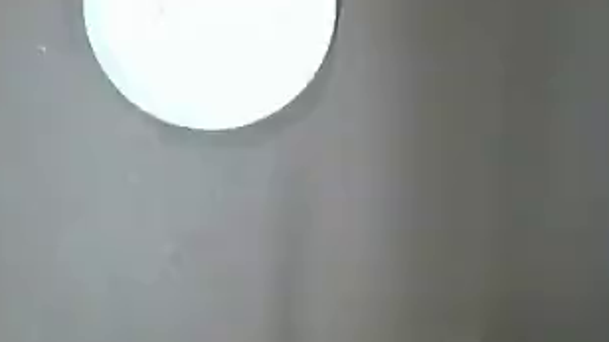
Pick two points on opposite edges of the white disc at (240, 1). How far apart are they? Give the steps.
Actual span ≈ 18.6 cm
Opposite edges: (84, 1), (335, 1)
Apparent span = 335 − 84 = 251 px
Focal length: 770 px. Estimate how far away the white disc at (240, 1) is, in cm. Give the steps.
Depth = focal length × actual span ÷ apparent span = 770 × 18.6 ÷ 251 = 57.1 cm
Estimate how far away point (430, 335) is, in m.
0.617
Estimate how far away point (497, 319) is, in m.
0.613
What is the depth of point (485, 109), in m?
0.584
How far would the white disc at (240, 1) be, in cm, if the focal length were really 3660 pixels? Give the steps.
Depth = focal length × actual span ÷ apparent span = 3660 × 18.6 ÷ 251 = 271.2 cm
